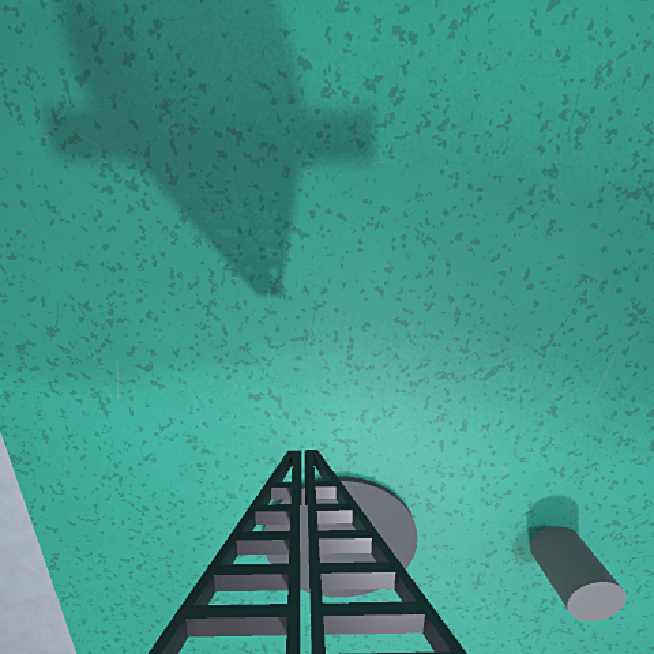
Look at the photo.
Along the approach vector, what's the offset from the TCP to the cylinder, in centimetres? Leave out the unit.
3.2
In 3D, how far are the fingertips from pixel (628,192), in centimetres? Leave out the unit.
18.1
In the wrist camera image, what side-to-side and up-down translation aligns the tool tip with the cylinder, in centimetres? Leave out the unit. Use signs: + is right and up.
(+14.8, -10.1)
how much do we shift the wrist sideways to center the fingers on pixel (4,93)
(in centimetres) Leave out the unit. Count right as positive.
-12.5
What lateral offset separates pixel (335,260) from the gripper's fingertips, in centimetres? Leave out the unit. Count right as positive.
+1.6
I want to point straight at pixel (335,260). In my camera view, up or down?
up
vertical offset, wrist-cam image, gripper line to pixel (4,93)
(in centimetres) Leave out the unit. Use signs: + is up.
+13.3
